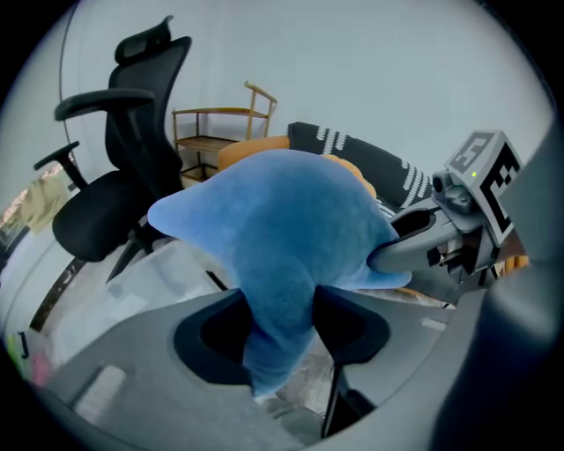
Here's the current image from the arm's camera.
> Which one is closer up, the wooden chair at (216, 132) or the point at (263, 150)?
the point at (263, 150)
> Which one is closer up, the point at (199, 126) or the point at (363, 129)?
the point at (363, 129)
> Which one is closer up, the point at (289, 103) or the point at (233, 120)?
the point at (289, 103)
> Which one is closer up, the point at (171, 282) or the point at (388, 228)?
the point at (388, 228)
